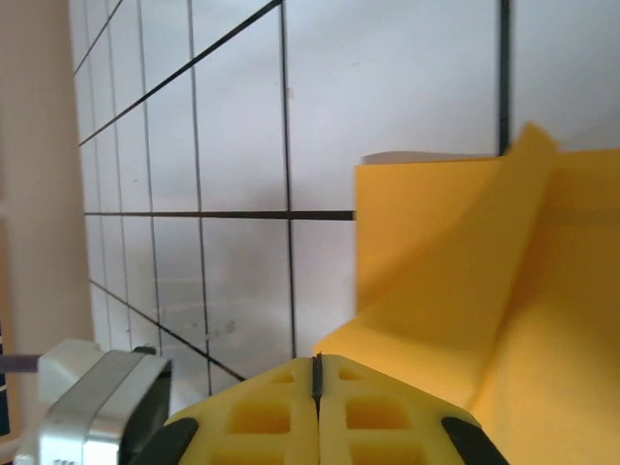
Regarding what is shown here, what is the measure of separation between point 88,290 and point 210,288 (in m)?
0.452

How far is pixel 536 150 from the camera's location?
9.9 cm

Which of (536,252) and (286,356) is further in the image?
(286,356)

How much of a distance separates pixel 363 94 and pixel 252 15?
0.306 ft

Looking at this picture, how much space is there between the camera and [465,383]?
11.7 cm

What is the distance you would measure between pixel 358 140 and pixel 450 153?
39 mm

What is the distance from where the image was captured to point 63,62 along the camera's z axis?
57.0 centimetres

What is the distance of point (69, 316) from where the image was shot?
1.938ft

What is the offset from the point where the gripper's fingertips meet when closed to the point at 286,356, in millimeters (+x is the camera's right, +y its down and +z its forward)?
(-14, 27, 101)

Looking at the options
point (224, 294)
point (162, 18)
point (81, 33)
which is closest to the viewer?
point (224, 294)

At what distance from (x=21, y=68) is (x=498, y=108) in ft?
2.202

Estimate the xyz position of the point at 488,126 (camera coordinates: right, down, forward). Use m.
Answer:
(0.051, -0.031, 0.108)

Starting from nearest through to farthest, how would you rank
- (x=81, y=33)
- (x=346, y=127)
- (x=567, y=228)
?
(x=567, y=228) → (x=346, y=127) → (x=81, y=33)

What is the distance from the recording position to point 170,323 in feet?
1.057

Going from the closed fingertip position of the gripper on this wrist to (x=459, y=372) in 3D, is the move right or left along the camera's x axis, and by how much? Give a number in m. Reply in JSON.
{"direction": "right", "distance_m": 0.045}

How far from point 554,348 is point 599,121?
5.7 centimetres

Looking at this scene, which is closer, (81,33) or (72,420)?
(72,420)

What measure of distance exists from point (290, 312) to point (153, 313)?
216 mm

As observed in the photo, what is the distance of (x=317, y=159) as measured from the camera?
165mm

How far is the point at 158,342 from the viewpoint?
13.74 inches

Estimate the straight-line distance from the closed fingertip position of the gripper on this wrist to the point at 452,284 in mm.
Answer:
52

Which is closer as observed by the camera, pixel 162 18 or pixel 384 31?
pixel 384 31

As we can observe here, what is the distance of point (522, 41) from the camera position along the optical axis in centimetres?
10.0

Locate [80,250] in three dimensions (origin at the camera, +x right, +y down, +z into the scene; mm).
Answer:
(-358, 21, 593)

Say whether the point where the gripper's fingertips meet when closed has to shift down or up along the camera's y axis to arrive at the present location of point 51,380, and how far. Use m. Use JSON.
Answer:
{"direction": "down", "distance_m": 0.018}

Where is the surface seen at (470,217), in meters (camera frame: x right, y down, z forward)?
(0.048, -0.006, 0.113)

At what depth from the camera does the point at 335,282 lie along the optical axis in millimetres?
162
